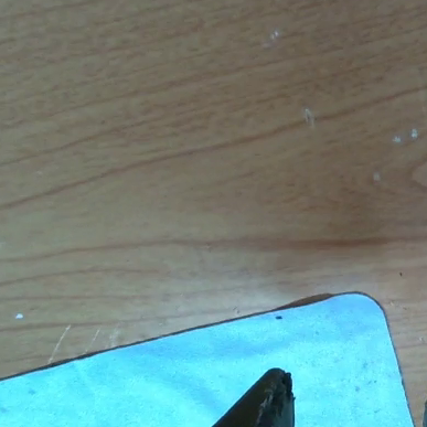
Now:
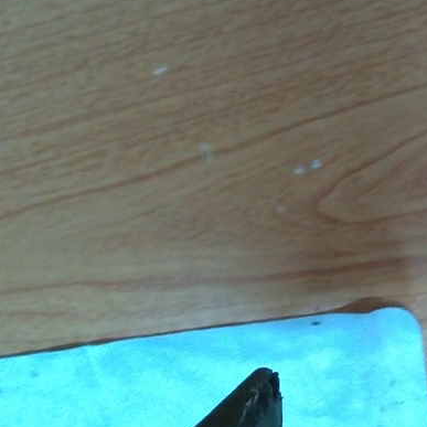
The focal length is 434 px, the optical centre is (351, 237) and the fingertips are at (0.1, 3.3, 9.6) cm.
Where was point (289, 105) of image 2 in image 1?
[394, 74]
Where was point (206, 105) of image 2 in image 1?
[314, 71]
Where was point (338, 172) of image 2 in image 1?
out of view
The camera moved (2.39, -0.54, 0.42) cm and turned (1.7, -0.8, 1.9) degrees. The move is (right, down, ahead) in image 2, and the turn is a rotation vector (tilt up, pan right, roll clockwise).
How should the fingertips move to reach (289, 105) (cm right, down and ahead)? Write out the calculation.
In image 1: (394, 74)
Lens distortion: small
Without the rotation = (394, 74) rotated by (-1.7, 0.8, -1.9) degrees = (394, 87)
Disparity in x = 394 − 289 = 105 px
Pixels from centre = 394 − 351 = 43 px
Depth = (focal length × move right − pixels from centre × move ahead) ÷ disparity = (434 × 2.39 − 43 × 0.42) ÷ 105 = (1037.26 − 18.06) ÷ 105 = 1019.2 ÷ 105 = 9.7 cm
Right of the camera = (x − centre x) × depth ÷ focal length = (289 − 351) × 9.7 ÷ 434 = -1.4 cm
Down from the camera = (y − centre y) × depth ÷ focal length = (105 − 237) × 9.7 ÷ 434 = -3.0 cm
From the fingertips = (right, down, depth) − fingertips = (-1.4, -3.0, 9.7) − (0.1, 3.3, 9.6) = (-1.5, -6.3, 0.1) cm
Would closing now pinch that exact spot? no
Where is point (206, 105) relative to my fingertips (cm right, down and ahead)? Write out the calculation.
In image 1: (314, 71)
Lens distortion: small
Without the rotation = (314, 71) rotated by (-1.7, 0.8, -1.9) degrees = (315, 87)
Disparity in x = 315 − 206 = 109 px
Pixels from centre = 315 − 351 = -36 px
Depth = (focal length × move right − pixels from centre × move ahead) ÷ disparity = (434 × 2.39 − (-36) × 0.42) ÷ 109 = (1037.26 − (-15.12)) ÷ 109 = 1052.38 ÷ 109 = 9.7 cm
Right of the camera = (x − centre x) × depth ÷ focal length = (206 − 351) × 9.7 ÷ 434 = -3.2 cm
Down from the camera = (y − centre y) × depth ÷ focal length = (105 − 237) × 9.7 ÷ 434 = -3.0 cm
From the fingertips = (right, down, depth) − fingertips = (-3.2, -3.0, 9.7) − (0.1, 3.3, 9.6) = (-3.3, -6.3, 0.1) cm
Would closing now pinch that exact spot? no
